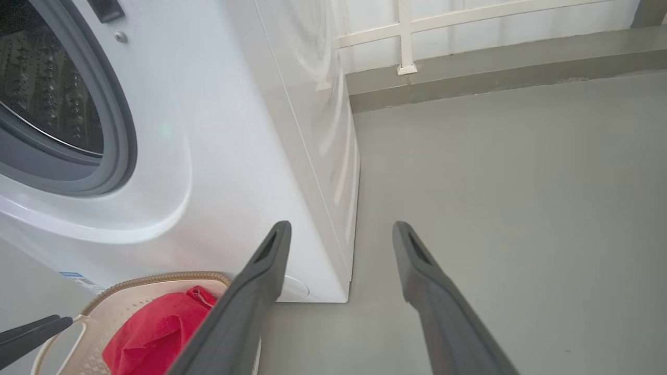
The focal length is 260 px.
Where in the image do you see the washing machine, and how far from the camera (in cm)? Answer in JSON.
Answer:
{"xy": [235, 155], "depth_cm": 23.9}

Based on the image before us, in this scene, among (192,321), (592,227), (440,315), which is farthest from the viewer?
(592,227)

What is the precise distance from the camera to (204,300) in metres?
0.413

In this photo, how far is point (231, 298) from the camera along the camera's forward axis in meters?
0.070

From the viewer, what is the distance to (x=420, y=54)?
3.558 feet

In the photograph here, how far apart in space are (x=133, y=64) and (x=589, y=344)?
62.3 centimetres

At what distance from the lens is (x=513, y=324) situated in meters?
0.383

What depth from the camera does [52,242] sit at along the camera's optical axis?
16.42 inches

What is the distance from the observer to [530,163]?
0.609 metres

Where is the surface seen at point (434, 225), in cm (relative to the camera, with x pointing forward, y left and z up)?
(54.7, -21.7, -3.6)

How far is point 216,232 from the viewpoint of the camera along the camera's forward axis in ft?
1.086

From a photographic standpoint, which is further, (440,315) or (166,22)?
(166,22)

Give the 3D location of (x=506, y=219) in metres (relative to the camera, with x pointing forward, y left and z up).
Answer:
(0.516, -0.354, -0.021)

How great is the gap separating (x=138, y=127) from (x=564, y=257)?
64.5 cm

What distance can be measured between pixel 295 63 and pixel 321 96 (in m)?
0.095

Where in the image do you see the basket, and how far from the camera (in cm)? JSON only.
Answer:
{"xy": [130, 296], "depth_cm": 44.4}

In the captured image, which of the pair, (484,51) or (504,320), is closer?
(504,320)

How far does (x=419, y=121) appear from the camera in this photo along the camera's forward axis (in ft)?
2.852

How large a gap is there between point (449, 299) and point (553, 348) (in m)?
0.431
